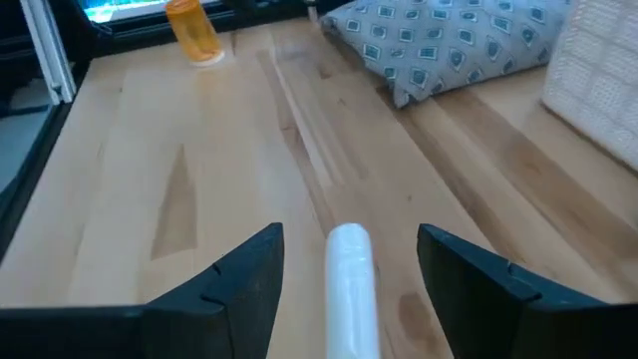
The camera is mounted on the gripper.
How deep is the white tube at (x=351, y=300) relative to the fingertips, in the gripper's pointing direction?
3.5 centimeters.
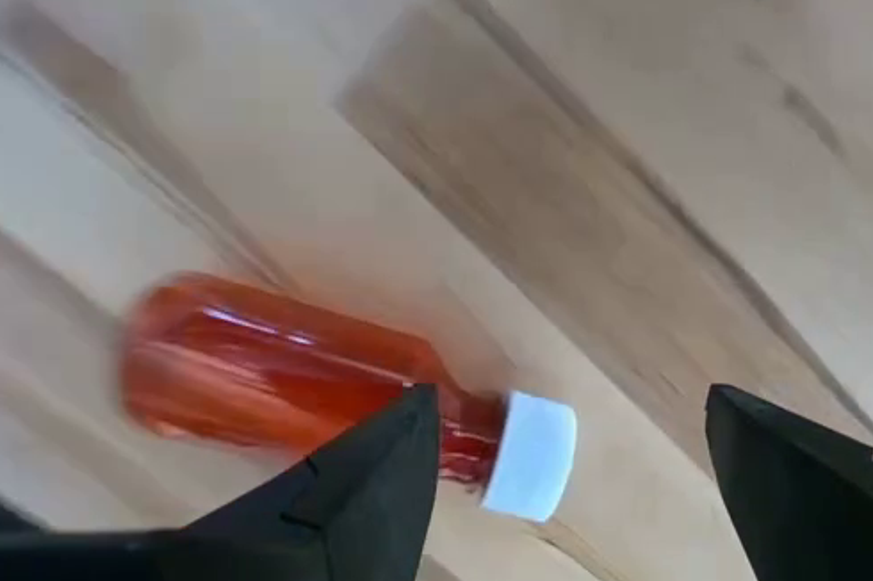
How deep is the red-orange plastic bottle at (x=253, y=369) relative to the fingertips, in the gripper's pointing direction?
2.3 centimeters.
